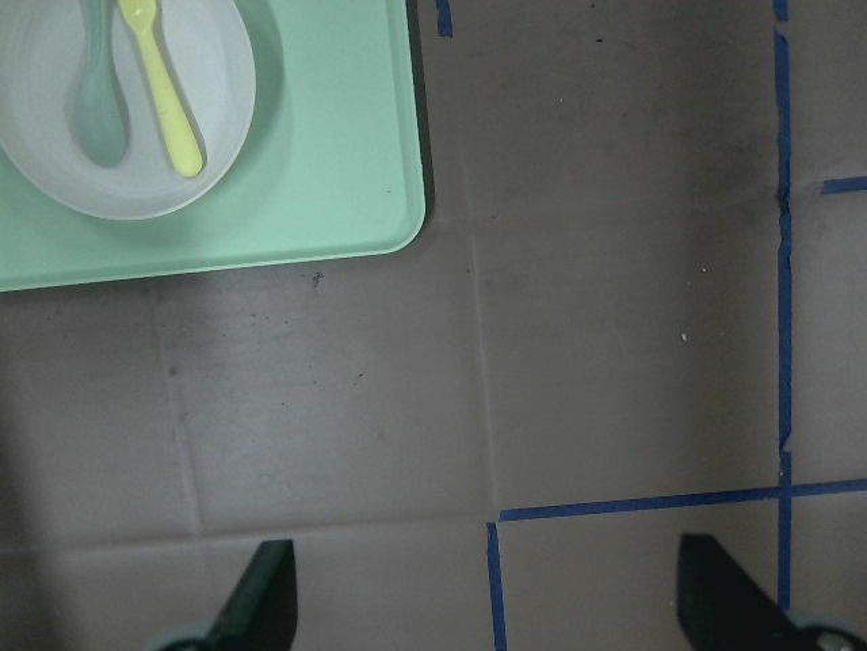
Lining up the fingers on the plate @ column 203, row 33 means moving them 18 cm to the left and 24 cm up.
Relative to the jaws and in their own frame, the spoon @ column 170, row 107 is 21 cm to the left, 18 cm up and 31 cm forward.
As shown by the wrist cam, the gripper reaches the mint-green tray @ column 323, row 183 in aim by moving up.
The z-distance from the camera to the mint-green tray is 47 cm.
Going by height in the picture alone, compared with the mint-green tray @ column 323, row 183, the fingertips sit lower.
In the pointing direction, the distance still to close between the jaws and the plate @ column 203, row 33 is 31 cm.
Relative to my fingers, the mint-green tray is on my left.
